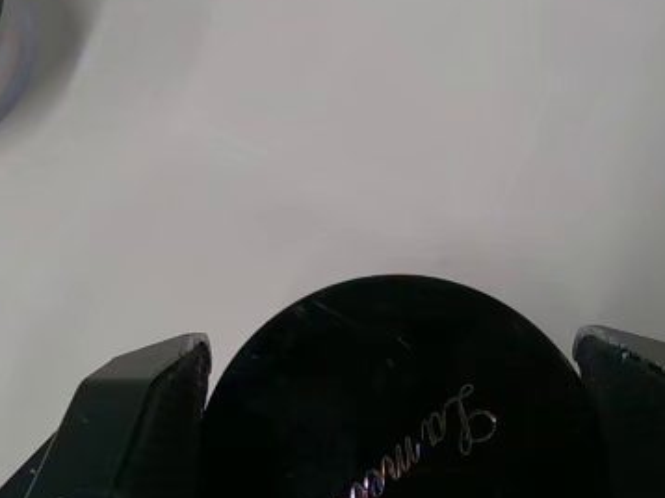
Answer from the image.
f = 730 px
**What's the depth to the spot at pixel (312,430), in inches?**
Somewhere near 3.2 inches.

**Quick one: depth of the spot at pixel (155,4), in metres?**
Around 0.158 metres.

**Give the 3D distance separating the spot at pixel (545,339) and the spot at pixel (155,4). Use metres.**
I get 0.114 metres.

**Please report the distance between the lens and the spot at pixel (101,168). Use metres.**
Around 0.142 metres.

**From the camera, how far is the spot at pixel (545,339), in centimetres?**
I'd say 8.6 centimetres.

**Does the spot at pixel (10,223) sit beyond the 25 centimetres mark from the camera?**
No

